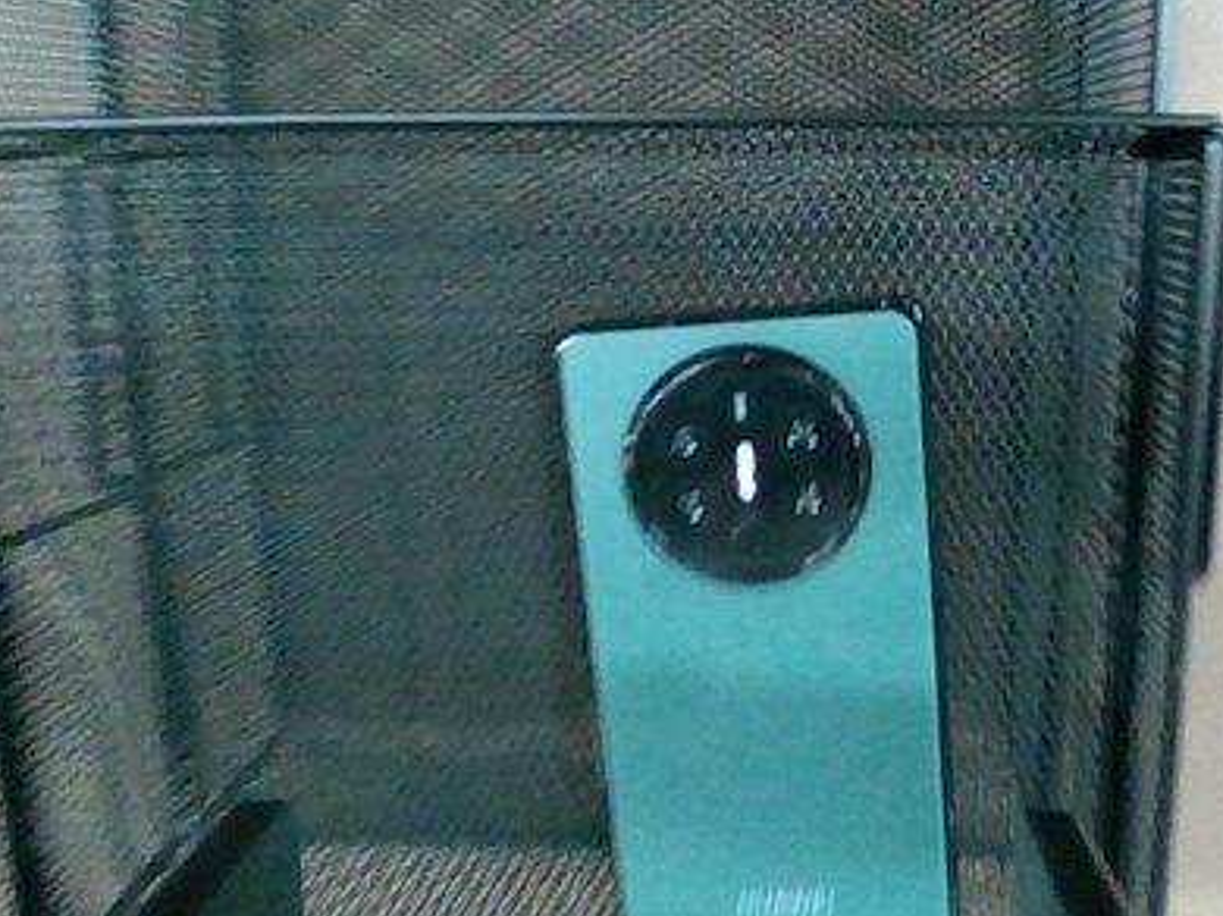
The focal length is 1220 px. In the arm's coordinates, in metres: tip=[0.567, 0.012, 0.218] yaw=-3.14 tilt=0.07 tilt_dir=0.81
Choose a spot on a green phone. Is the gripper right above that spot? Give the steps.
Green phone: pixel (757, 676)
Going straight down, the gripper lands at: (710, 629)
Error right in the image ≈ 0.010 m
Error up in the image ≈ -0.010 m
Image right, in the arm's axes = (cos(yaw), sin(yaw)) = (cos(-3.14), sin(-3.14)) = (-1.000, -0.002)
Image up, in the arm's axes = (-sin(yaw), cos(yaw)) = (0.002, -1.000)
Move = error right × image right + error up × image up = 0.010 × (-1.000, -0.002) + (-0.010) × (0.002, -1.000) = (-0.010, 0.010) m
Goal = tip + move = (0.567, 0.012) + (-0.010, 0.010) = (0.557, 0.022) m
Distance to move = √((-0.010)² + 0.010²) = 0.014 m
Lined up (within 0.02 m)? 0.014 < 0.02, so yes
